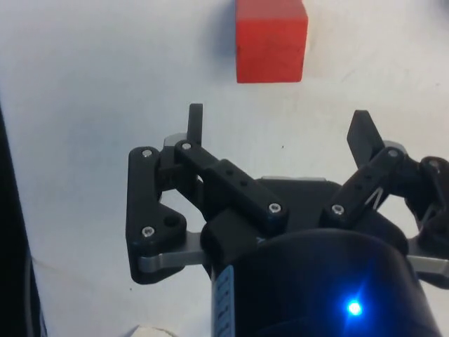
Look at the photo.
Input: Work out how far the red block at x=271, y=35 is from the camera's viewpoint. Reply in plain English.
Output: The depth is 29.9 cm.
